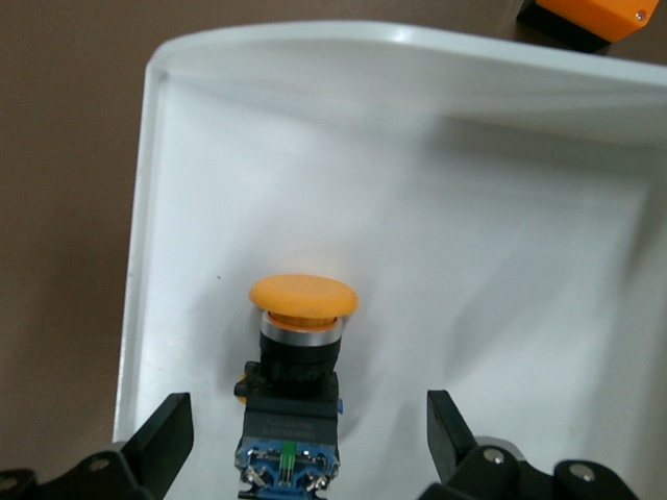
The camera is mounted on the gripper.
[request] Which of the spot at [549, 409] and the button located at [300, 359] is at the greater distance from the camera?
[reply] The spot at [549, 409], I'd say.
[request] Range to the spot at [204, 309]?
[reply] Maybe 0.17 meters.
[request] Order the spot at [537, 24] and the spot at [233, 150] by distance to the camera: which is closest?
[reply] The spot at [233, 150], by the look of it.
